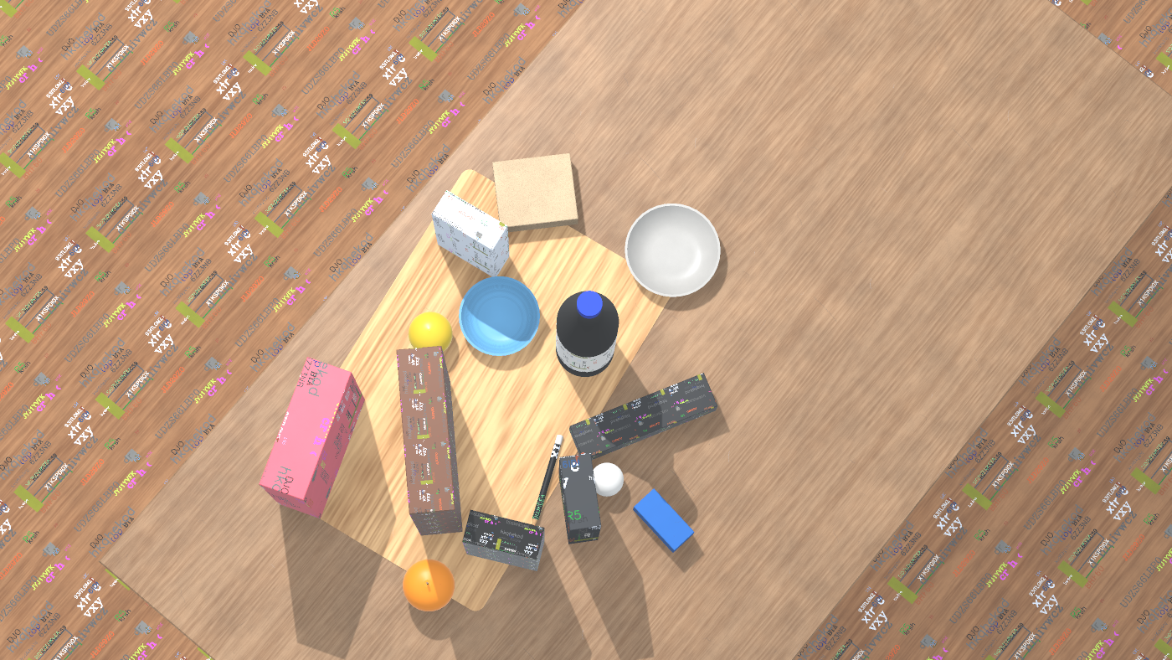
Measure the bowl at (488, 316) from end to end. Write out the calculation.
True size ≈ 10.4 cm
Endpoints: (459, 316), (539, 316)
Apparent size = 539 − 459 = 80 px
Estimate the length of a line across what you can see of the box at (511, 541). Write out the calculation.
True size ≈ 9.5 cm
Endpoints: (465, 531), (542, 549)
Apparent size = √((542 − 465)² + (549 − 531)²) = 79 px
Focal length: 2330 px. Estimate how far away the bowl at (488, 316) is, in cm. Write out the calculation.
Depth = focal length × true size / apparent size = 2330 × 10.4 / 80 = 302.9 cm
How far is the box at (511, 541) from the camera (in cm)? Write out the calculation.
Depth = focal length × true size / apparent size = 2330 × 9.5 / 79 = 280.2 cm
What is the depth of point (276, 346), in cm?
375.5
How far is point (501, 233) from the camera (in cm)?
286.7
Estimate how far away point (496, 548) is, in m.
2.797
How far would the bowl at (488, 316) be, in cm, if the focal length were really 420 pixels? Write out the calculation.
Depth = focal length × true size / apparent size = 420 × 10.4 / 80 = 54.6 cm
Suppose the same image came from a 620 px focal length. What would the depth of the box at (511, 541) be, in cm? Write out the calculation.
Depth = focal length × true size / apparent size = 620 × 9.5 / 79 = 74.6 cm
